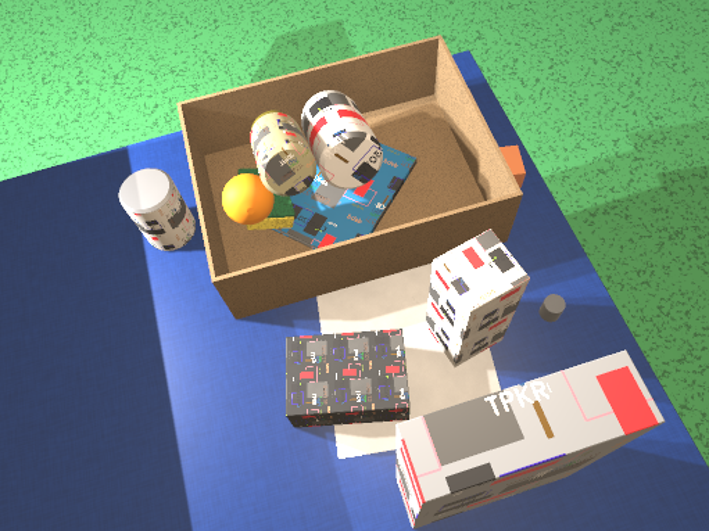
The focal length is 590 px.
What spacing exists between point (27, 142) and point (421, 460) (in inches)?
74.72

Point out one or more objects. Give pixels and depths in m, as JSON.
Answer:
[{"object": "jar", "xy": [282, 154], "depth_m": 0.736}, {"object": "cap", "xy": [552, 308], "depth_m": 0.766}, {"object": "box", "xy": [473, 297], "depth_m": 0.611}]

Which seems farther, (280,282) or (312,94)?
(312,94)

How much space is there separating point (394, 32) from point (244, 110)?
4.241 ft

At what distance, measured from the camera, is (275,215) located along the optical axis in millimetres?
831

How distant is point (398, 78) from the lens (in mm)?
927

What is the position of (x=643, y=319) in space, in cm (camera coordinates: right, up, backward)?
(73.0, -13.6, -149.5)

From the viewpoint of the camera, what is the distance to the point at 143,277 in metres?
0.861

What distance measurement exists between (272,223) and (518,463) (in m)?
0.513

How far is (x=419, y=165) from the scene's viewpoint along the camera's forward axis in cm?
91.8

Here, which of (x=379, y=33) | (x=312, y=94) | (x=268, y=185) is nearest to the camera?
(x=268, y=185)

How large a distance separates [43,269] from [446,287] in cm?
60.7

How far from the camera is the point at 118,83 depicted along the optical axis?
198.9 centimetres

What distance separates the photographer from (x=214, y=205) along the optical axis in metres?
0.899

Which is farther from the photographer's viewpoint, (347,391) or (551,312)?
(551,312)

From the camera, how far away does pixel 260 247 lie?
34.20 inches

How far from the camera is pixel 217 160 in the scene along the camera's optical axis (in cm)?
94.8

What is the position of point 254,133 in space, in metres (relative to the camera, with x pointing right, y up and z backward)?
(-0.136, 0.180, -0.811)
